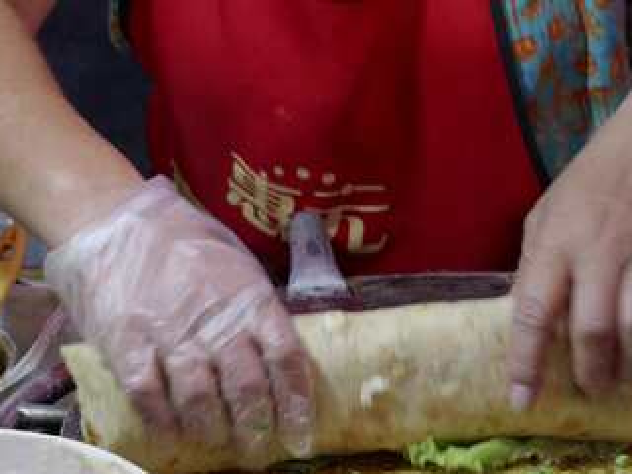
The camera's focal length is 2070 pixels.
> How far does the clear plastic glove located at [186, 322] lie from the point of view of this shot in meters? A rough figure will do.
1.00 m
